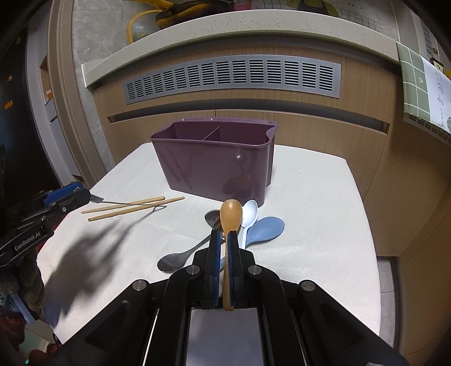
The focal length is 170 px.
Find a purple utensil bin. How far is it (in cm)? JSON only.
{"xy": [220, 159], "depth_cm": 22.6}
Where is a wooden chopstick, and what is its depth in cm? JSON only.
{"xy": [177, 198], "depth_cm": 29.0}
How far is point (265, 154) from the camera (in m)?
0.20
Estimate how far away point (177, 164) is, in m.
0.26
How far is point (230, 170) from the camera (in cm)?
23.2
